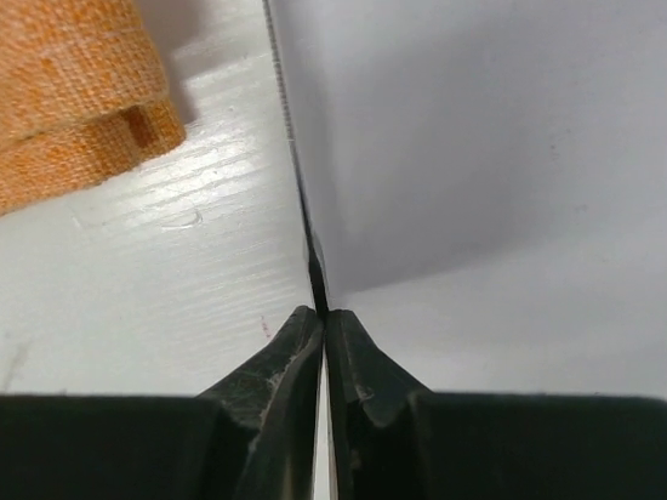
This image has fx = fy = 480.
Q1. Does point <611, 409> lie beyond 7 cm of the camera? (Y/N)
A1. N

Q2. Q: distance between point <611, 409> and point <187, 357> in centimeters?
A2. 16.5 cm

Q3. how far away is point <302, 128> from the camera in this shot
[centimeters]
A3. About 13.0 cm from the camera.

Q4. What is the distance between point <67, 285> and point <294, 276>, measured point to point in centimeters?
A4. Just about 7.6 cm.

